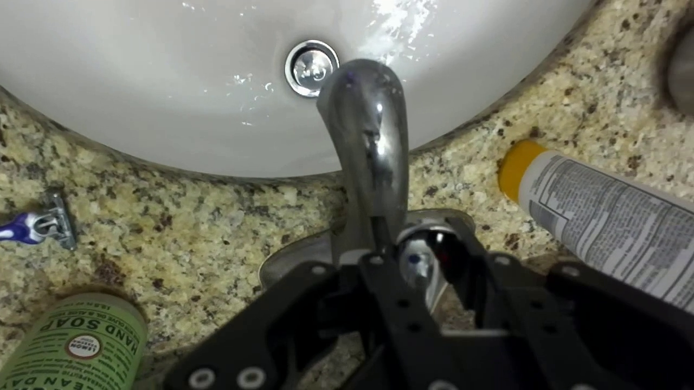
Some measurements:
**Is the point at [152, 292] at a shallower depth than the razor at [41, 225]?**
no

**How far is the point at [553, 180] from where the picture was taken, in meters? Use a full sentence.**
In this image, the depth of the point at [553, 180] is roughly 0.235 m.

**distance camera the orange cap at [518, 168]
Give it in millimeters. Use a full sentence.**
The orange cap at [518, 168] has a depth from the camera of 264 mm.

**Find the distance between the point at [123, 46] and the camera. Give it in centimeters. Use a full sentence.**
The z-distance from the camera to the point at [123, 46] is 23.3 cm.

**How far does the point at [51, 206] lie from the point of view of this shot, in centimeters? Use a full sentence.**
The camera sees the point at [51, 206] at a depth of 23.4 cm.

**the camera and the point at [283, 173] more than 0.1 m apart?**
yes

